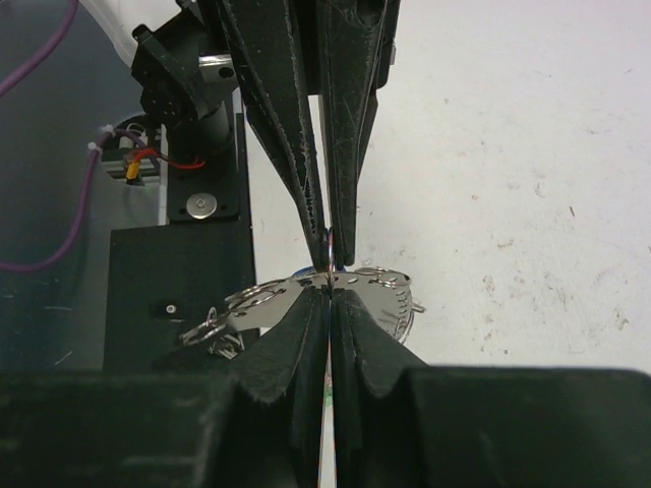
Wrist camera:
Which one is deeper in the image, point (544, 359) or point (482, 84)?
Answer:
Point (482, 84), by depth.
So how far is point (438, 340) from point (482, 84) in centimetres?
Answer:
About 33.5cm apart.
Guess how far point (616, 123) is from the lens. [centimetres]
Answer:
It's about 53.4cm away.
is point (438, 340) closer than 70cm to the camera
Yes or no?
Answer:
Yes
